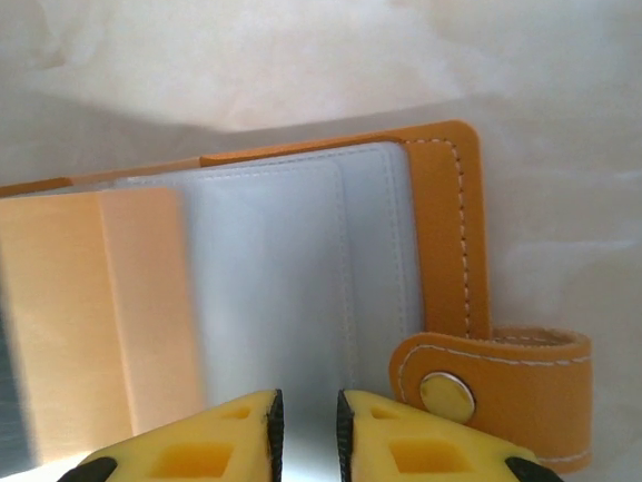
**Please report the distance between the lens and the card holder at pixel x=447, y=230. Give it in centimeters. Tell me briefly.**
8.1 cm, roughly.

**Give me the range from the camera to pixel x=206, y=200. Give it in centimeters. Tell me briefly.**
Estimated at 9.2 cm.

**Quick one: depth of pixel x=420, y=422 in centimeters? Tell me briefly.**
Its depth is about 7.4 cm.

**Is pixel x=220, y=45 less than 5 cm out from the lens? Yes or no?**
No.

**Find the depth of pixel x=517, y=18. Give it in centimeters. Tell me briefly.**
Close to 8.3 cm.

